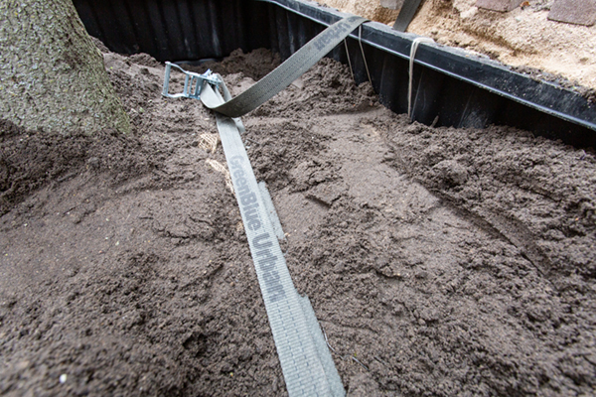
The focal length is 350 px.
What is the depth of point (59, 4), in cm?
56.6
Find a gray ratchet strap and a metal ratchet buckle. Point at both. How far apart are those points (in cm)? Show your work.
Gray ratchet strap: pixel (284, 71), depth ≈ 76.9 cm
Metal ratchet buckle: pixel (189, 82), depth ≈ 94.0 cm
Difference in the image plane ≈ 26.8 cm
Depth difference = 94.0 - 76.9 = 17.1 cm
Straight-line distance = sqrt(difference in the image plane^2 + depth difference^2) = sqrt(26.8^2 + 17.1^2) = 31.8 cm
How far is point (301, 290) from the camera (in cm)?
55.1
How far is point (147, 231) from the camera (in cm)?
55.7
